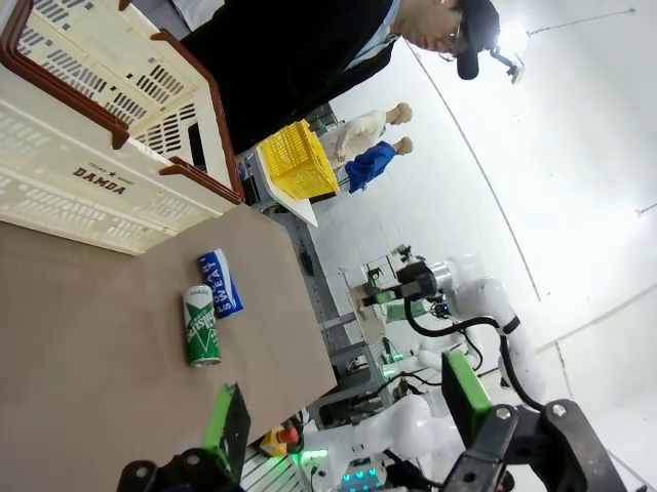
**Question:** What's the depth of the point at x=431, y=146 in this frame (cm)?
**Answer:** 386

**Question:** For this image, determine the depth of the point at x=43, y=390. Give it in cm.
**Answer:** 30

**Question:** For this photo, is the point at x=633, y=215 or the point at x=272, y=171 closer to the camera?
**Answer:** point at x=272, y=171

**Question:** Can you tell how far the point at x=556, y=149 is from the camera (cm)?
**Answer:** 337

**Question:** Need depth of the point at x=611, y=404 from the camera. Give it in cm.
**Answer:** 293

**Question:** need distance the point at x=556, y=149 to the point at x=272, y=171
Give it in cm.
**Answer:** 348

**Question:** Give me the depth of the point at x=531, y=290. Give it in cm.
**Answer:** 339

